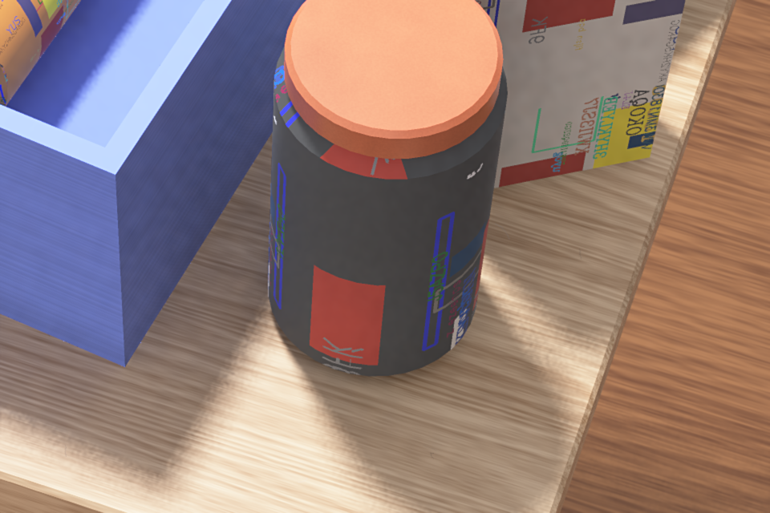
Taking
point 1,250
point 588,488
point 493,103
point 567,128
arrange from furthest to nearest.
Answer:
point 588,488
point 567,128
point 1,250
point 493,103

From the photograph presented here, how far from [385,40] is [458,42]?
0.025m

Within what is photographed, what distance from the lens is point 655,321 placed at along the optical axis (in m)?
2.136

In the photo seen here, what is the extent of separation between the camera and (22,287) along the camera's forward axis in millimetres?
961

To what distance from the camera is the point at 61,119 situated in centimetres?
103.5

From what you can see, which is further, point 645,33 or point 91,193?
point 645,33

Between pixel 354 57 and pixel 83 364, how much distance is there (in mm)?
179

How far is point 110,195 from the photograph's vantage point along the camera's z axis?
88.7 centimetres

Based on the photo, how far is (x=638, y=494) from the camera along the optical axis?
2.041 metres

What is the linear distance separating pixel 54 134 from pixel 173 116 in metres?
0.048

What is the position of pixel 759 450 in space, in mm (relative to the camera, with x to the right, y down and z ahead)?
(297, 154, 2071)

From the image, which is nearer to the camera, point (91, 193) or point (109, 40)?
point (91, 193)

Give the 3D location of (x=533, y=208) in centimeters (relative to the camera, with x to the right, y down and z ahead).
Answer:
(5.9, -1.9, 102.6)

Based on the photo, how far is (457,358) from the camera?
98.4 cm

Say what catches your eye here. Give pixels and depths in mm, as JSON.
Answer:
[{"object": "jar", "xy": [382, 178], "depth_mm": 870}]

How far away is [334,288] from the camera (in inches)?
36.56

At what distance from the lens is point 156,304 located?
3.215 feet

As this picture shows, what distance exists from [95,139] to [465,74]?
0.213 meters
